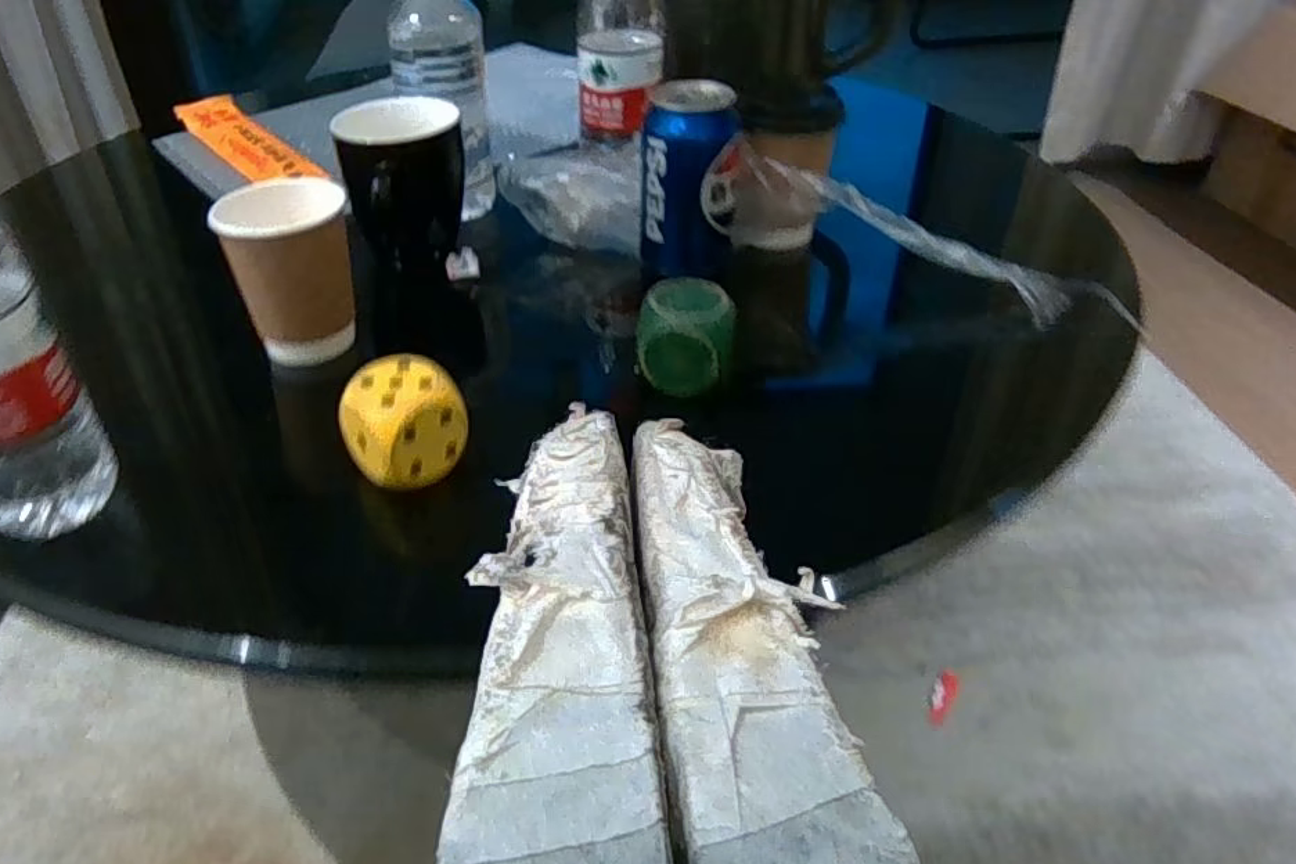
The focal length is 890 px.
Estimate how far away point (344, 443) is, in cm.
50.2
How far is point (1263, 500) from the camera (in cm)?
104.5
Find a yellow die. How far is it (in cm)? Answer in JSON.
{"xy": [406, 424], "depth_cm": 43.9}
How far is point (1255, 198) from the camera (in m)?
1.555
